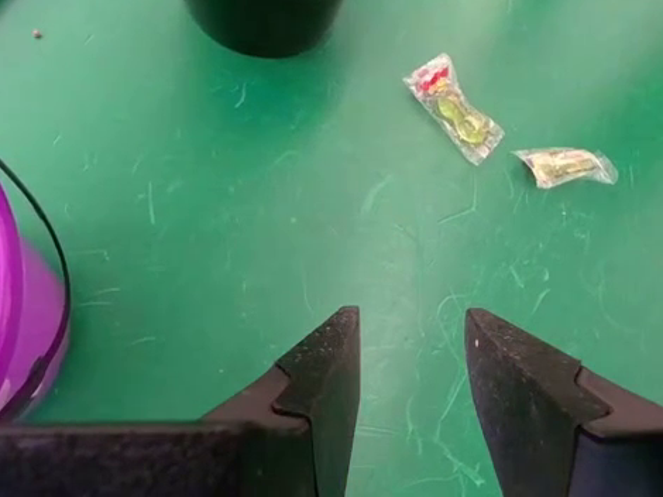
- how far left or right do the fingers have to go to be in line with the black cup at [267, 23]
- From here, 75 millimeters left.
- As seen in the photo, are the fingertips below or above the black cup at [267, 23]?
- The fingertips appear below the black cup at [267, 23] in the photo.
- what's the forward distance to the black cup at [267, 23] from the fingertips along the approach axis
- The black cup at [267, 23] is 209 millimeters ahead.
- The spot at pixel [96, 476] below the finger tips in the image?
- Yes.
